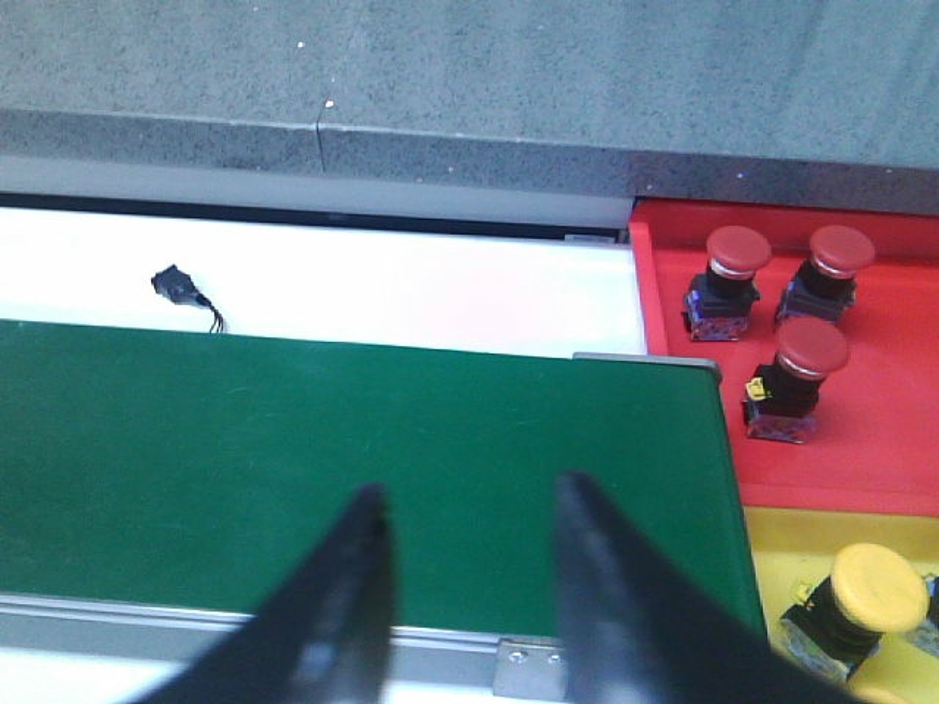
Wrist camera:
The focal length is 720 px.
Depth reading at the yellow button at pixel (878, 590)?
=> 30.3 cm
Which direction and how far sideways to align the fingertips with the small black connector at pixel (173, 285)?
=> 20.6 cm to the left
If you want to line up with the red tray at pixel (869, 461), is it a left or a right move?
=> right
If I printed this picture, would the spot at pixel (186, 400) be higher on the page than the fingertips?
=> yes
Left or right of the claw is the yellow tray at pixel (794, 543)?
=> right
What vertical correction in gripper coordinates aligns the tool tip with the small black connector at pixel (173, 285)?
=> 7.2 cm down
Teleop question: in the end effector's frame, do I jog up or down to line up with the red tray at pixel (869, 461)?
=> down
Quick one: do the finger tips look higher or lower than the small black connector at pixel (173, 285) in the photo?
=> lower
